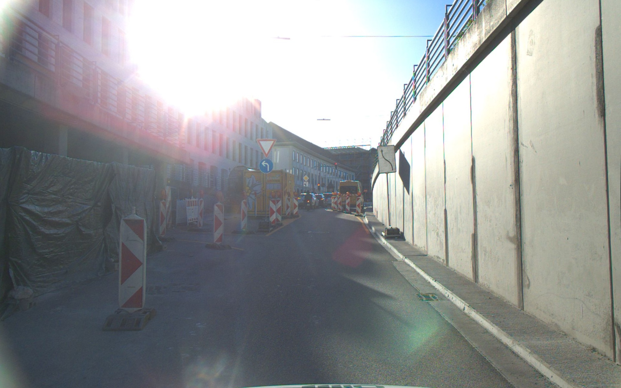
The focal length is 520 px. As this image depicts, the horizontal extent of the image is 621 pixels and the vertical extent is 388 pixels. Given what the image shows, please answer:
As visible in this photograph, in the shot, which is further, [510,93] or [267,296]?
[267,296]

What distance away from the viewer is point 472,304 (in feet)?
22.7

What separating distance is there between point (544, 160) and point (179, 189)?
33.2 meters

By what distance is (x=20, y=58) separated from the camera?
1063 centimetres

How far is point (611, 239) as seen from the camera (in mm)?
4614

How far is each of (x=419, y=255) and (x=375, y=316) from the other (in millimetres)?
5804

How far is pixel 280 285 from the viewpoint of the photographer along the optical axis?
8.61 meters

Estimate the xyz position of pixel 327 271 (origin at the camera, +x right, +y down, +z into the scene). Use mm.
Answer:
(236, 1509, 10258)

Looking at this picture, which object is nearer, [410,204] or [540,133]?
[540,133]

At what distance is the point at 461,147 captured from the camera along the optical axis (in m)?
9.43

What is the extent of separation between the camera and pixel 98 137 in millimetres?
14675

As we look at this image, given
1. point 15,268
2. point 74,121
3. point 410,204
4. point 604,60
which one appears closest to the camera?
point 604,60

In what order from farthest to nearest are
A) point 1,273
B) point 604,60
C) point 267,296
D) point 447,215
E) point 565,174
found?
1. point 447,215
2. point 267,296
3. point 1,273
4. point 565,174
5. point 604,60

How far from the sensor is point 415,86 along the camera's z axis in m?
14.4

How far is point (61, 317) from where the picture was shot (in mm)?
6297

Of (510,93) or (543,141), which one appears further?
(510,93)

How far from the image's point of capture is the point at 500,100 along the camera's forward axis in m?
7.27

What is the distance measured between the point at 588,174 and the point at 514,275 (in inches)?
90.5

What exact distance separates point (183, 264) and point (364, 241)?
7505 mm

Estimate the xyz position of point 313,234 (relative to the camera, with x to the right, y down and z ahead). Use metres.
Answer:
(-0.07, 1.55, 19.58)

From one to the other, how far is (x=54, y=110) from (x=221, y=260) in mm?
5006

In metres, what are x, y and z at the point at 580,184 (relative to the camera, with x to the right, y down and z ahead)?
(2.60, -0.06, 5.13)

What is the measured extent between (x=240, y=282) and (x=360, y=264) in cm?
326
